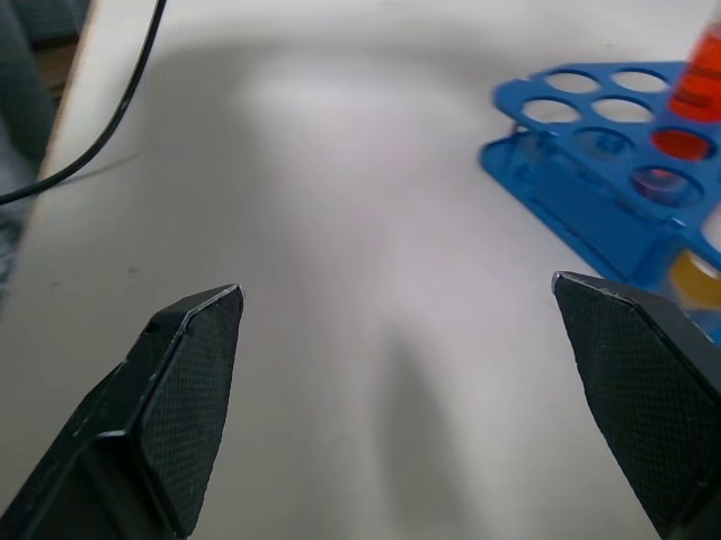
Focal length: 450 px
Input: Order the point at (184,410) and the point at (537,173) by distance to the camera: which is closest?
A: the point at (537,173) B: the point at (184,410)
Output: B
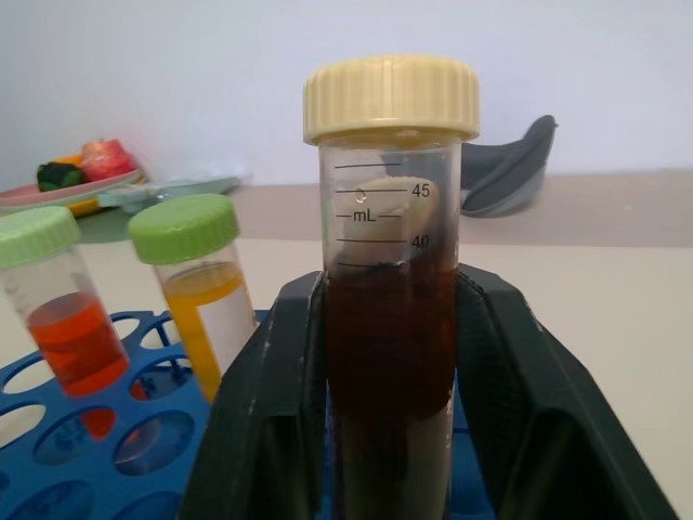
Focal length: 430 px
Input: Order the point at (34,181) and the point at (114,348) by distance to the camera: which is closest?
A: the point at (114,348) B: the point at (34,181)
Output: A
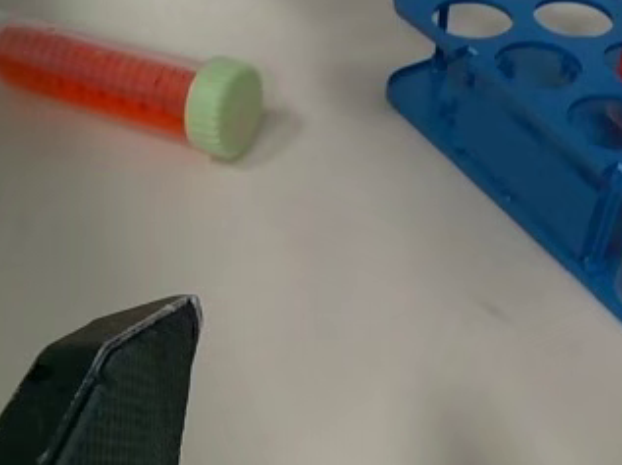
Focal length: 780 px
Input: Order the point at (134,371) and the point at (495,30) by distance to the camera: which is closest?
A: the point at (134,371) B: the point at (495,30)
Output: A
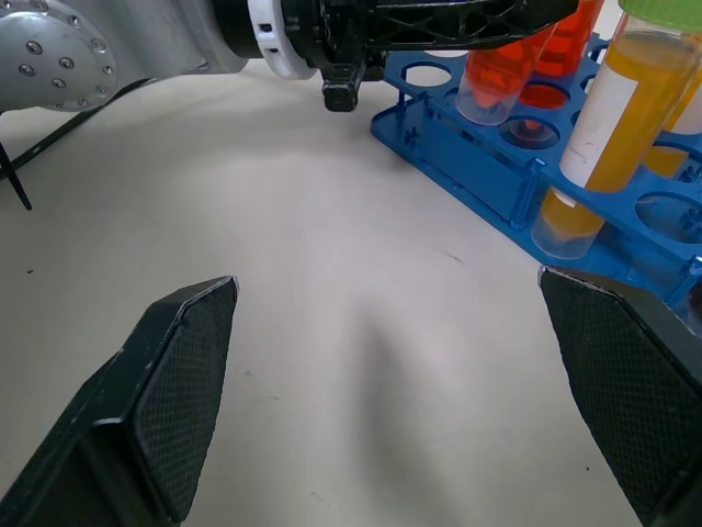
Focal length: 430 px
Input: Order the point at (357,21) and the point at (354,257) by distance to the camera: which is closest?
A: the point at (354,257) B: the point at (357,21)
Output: B
